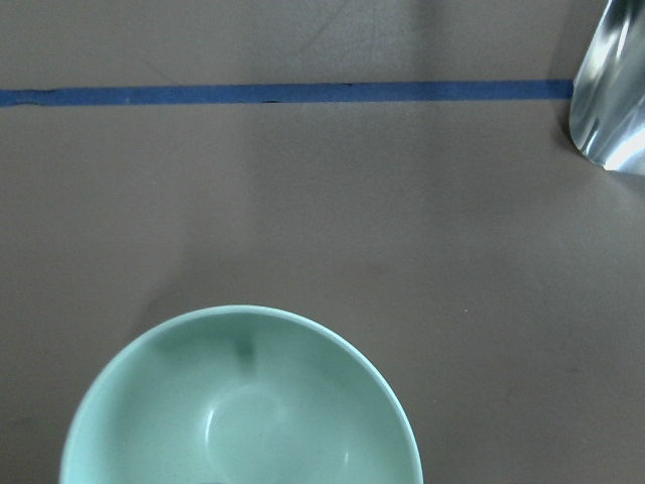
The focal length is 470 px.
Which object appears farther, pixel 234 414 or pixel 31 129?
pixel 31 129

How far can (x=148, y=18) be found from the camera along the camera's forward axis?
252 mm

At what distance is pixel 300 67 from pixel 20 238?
174mm

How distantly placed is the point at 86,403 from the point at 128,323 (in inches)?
2.35

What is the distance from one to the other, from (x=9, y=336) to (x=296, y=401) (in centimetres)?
15.6

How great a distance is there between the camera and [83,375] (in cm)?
23.9

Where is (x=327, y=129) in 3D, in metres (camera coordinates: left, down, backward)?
(-0.002, -0.057, -0.240)

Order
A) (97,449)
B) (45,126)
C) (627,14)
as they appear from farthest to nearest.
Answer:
(45,126), (627,14), (97,449)

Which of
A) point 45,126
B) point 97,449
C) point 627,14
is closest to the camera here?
point 97,449

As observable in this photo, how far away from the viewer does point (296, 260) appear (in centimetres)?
23.6

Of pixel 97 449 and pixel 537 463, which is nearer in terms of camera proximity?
pixel 97 449

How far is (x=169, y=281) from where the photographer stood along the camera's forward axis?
0.787 ft

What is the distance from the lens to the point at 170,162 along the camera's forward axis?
0.803 feet

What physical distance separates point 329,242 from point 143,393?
10.9cm

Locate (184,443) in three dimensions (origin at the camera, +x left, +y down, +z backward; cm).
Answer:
(6.4, 9.4, -21.6)

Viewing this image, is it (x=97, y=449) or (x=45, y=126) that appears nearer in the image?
(x=97, y=449)

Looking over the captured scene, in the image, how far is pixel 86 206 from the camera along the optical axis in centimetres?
24.6

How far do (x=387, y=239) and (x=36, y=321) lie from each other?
0.614ft

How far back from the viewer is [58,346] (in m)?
0.241

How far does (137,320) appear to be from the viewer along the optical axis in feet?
0.786

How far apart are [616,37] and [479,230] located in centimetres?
10.8

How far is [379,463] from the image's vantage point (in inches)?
7.86

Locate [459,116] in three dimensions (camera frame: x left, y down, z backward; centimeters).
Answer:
(-6.9, -6.3, -23.6)
